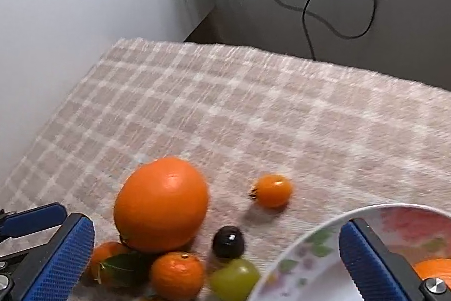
Operator: If you read the image row by row starting at the bottom edge, which of the kumquat at (271,190) or the green grape at (235,281) comes up first? Return JSON.
Robot: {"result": "the green grape"}
Operator: Exchanging the green grape at (235,281) with the big orange at (160,204), does the big orange at (160,204) travel toward the image's left or right side? Return JSON.
Robot: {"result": "right"}
Operator: If the photo is rotated 180 degrees, on which side of the big orange at (160,204) does the green grape at (235,281) appear, left or right? Return JSON.
Robot: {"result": "left"}
